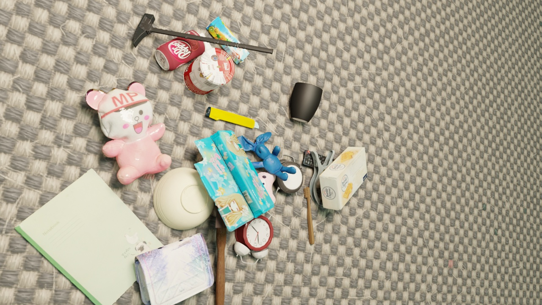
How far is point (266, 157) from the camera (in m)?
0.999
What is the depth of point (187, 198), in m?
0.875
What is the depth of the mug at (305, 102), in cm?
113.3
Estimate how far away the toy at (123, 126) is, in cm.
85.0
